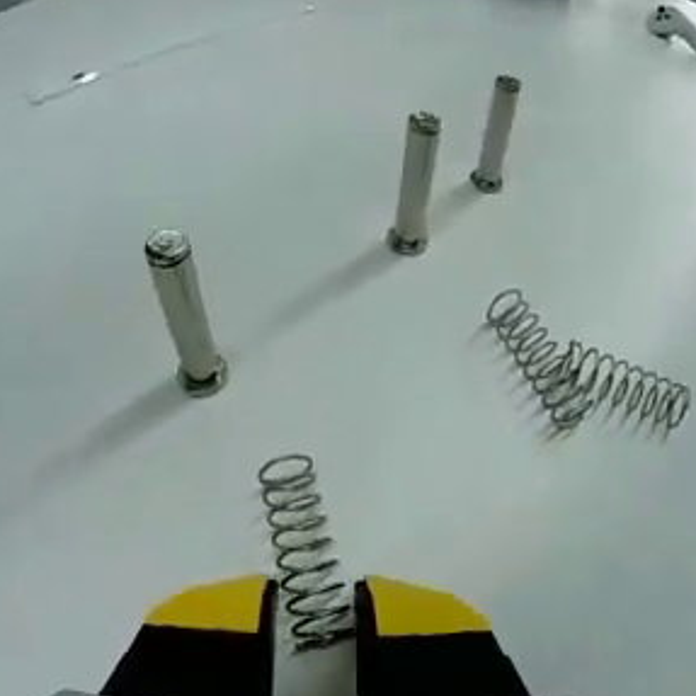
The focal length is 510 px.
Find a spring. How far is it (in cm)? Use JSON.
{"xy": [301, 527], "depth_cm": 13.8}
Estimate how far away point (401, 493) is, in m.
0.145
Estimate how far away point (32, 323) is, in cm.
18.4
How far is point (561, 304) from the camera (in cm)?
19.2
